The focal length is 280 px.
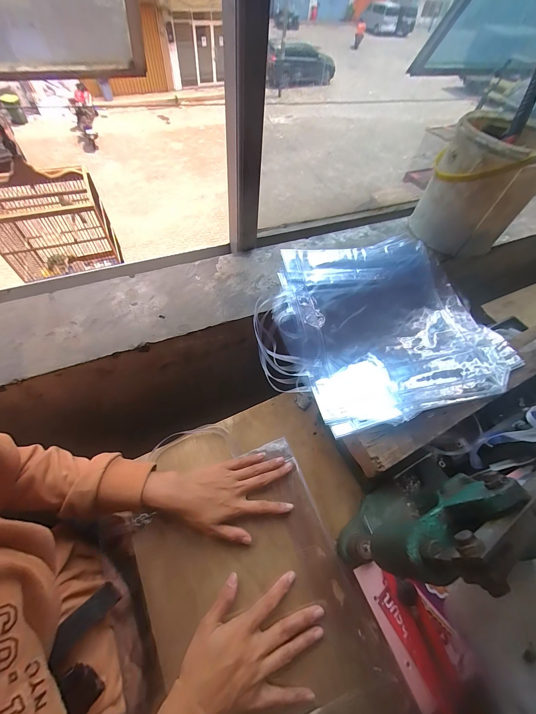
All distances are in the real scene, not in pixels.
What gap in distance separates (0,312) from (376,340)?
57.8 cm

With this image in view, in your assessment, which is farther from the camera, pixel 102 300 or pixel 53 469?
pixel 102 300

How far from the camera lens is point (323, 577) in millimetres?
366

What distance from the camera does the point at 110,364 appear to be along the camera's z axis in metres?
0.412

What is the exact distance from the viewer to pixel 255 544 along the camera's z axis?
15.05 inches

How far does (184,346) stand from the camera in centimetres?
45.2

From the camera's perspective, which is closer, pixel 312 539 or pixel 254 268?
pixel 312 539

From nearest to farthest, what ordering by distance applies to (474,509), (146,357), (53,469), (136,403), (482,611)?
1. (474,509)
2. (482,611)
3. (53,469)
4. (146,357)
5. (136,403)

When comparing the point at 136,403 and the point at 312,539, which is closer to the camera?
the point at 312,539

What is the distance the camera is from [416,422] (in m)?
0.396

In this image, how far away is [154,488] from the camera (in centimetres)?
35.6

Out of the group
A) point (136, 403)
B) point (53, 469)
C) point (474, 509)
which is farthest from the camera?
point (136, 403)

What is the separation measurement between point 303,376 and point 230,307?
0.165 metres

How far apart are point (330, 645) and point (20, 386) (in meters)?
0.502

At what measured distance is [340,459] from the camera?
443mm

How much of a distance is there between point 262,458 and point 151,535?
176 mm

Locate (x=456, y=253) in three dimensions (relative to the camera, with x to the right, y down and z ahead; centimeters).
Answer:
(37.5, -20.6, 55.7)

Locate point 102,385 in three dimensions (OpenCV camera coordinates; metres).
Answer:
(-0.260, 0.044, 0.443)

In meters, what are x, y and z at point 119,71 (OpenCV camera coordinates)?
(-0.441, -0.848, 0.819)

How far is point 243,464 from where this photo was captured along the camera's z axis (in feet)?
1.355

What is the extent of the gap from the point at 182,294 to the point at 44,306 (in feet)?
0.667

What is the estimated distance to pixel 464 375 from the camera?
0.427 meters

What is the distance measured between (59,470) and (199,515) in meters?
0.175
